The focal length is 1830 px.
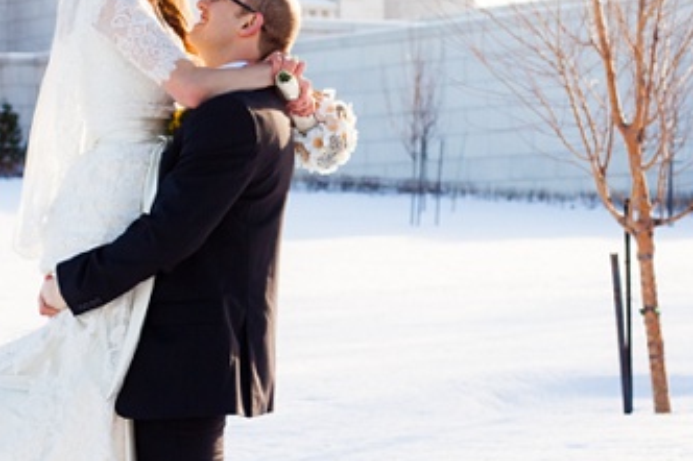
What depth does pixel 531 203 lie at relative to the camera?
82.8ft

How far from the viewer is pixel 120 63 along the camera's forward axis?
416 centimetres

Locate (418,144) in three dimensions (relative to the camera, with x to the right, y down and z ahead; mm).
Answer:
(1071, -1282, 27670)

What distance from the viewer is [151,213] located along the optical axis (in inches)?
156

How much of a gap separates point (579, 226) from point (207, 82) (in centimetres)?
1818

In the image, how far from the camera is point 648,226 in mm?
9310

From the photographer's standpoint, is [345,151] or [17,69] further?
[17,69]

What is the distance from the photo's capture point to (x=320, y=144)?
4298 mm

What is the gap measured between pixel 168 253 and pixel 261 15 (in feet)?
1.94

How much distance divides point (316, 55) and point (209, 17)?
1034 inches

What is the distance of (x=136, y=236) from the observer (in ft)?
13.0

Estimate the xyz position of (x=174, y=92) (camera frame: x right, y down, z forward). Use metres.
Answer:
(-0.38, -0.30, 4.02)

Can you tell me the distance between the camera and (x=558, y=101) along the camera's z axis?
2451 centimetres

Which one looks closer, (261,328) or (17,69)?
(261,328)

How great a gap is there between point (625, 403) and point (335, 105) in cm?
510

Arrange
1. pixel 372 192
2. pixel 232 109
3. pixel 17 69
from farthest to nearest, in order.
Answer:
1. pixel 17 69
2. pixel 372 192
3. pixel 232 109

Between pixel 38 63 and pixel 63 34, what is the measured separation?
29.4m

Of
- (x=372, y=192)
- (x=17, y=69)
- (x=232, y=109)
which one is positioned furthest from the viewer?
(x=17, y=69)

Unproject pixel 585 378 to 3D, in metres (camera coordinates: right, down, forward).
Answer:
(1.33, 0.83, 10.37)

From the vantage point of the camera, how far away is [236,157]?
13.0ft

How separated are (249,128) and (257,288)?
1.34ft

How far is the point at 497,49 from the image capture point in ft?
84.2
